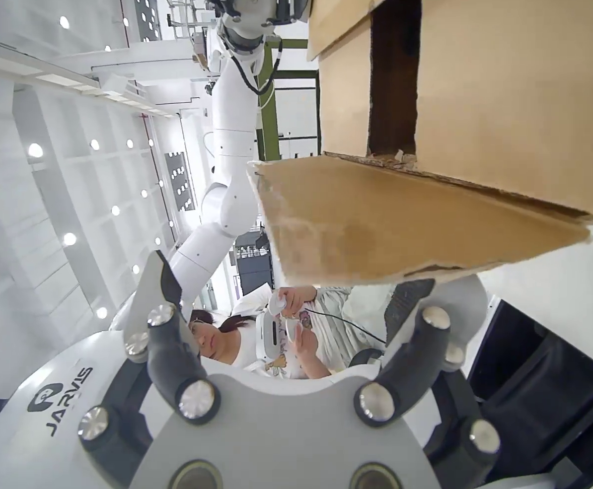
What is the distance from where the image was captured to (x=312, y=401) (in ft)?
0.203

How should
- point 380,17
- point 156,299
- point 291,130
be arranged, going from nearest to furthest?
1. point 156,299
2. point 380,17
3. point 291,130

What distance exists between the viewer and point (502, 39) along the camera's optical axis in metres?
0.089

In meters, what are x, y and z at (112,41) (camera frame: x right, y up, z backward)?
(-3.999, 4.399, -4.558)

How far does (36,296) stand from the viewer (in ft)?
12.170

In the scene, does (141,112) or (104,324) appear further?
(141,112)

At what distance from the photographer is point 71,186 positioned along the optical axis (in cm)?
416.5

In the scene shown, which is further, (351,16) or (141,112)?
(141,112)

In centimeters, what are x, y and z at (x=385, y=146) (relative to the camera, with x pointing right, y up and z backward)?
(8.5, 9.5, -22.3)

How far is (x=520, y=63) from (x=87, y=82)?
646.4 centimetres

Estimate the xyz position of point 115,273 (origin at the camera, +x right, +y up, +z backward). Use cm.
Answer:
(-396.9, -63.4, -504.2)

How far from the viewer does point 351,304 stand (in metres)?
0.770

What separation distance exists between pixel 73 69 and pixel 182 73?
6.418 feet

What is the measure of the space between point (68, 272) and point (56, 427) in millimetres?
5907

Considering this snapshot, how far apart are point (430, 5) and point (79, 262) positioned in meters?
6.266

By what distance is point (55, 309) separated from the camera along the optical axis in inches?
157.96

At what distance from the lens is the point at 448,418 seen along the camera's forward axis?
2.74 inches

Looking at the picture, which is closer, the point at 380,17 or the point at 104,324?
the point at 380,17

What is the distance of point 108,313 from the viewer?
4.964 m

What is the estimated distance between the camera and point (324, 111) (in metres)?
0.293

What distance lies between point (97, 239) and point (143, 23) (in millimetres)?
4879

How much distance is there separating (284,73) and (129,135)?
6670mm

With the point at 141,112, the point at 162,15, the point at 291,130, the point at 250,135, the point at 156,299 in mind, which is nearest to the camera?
the point at 156,299
